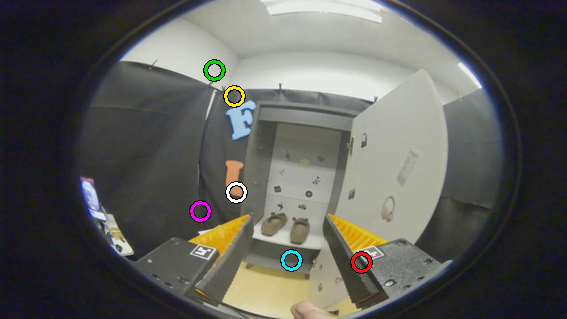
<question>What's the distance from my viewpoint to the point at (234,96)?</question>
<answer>About 1039 mm.</answer>
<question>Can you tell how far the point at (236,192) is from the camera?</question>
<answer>Looks like 1039 mm.</answer>
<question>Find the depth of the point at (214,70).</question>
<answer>About 979 mm.</answer>
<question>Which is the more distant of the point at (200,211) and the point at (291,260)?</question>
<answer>The point at (200,211), by depth.</answer>
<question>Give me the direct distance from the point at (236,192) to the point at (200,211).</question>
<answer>roughly 475 mm</answer>
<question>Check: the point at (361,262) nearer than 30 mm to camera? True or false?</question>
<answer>False.</answer>
